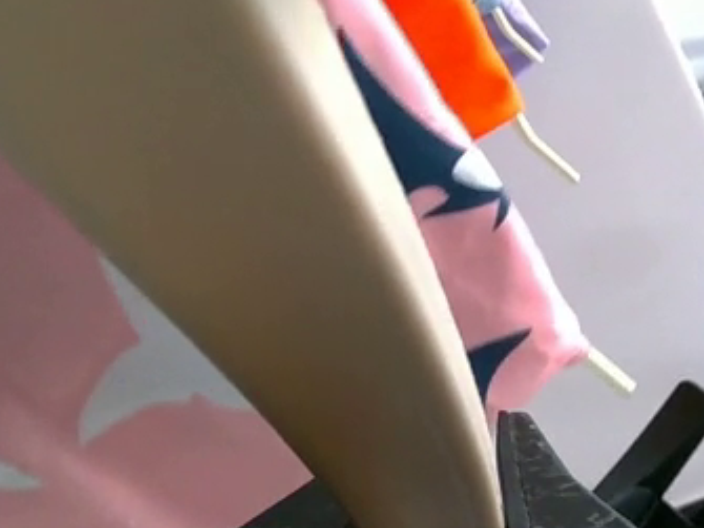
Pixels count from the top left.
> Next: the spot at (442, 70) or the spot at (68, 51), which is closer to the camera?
The spot at (68, 51).
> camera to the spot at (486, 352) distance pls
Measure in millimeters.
237 mm.
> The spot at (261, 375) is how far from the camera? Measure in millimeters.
73 mm.
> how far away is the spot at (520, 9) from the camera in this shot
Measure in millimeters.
573 mm.
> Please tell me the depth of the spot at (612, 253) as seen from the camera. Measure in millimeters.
873 mm.
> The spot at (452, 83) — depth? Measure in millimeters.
391 mm.
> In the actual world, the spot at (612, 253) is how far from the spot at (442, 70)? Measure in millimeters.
548 mm.
